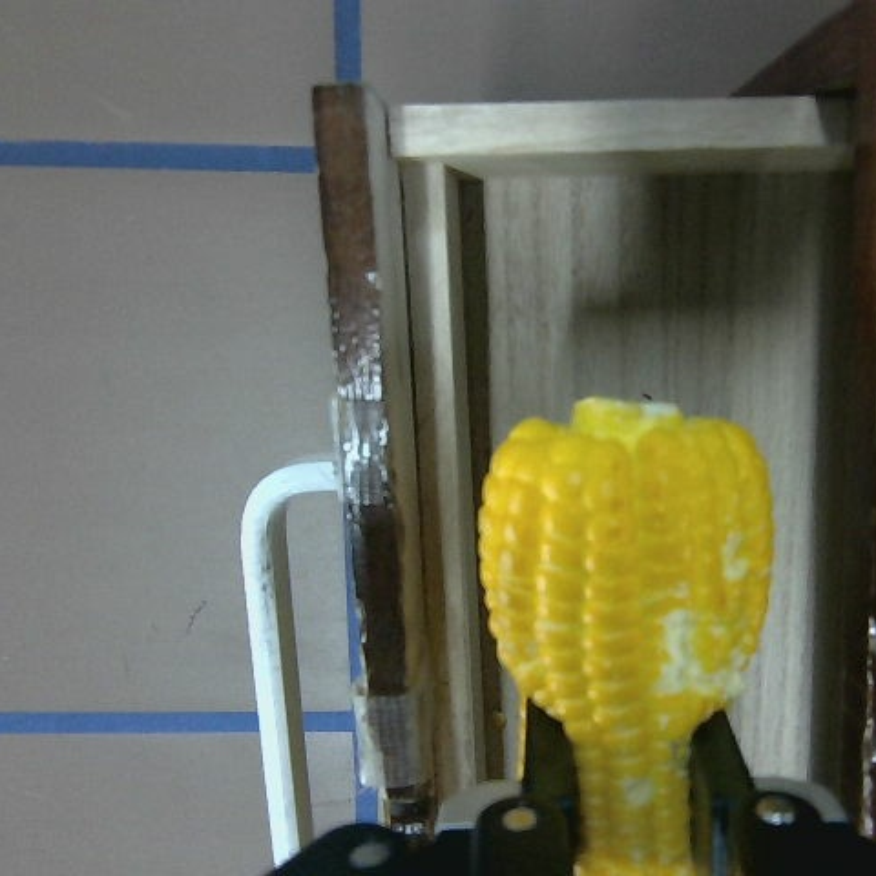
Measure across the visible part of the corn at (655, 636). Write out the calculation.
True span ≈ 4.4 cm
Endpoints: (495, 636), (758, 636)
Span in the image = 758 - 495 = 263 px
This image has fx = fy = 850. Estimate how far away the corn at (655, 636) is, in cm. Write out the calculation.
Depth = focal length · true span / span in the image = 850 · 4.4 / 263 = 14.2 cm
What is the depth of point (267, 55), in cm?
32.6
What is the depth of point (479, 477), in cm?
21.1
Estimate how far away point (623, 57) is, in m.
0.33
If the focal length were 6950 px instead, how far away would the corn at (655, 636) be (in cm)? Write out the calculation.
Depth = focal length · true span / span in the image = 6950 · 4.4 / 263 = 116.3 cm
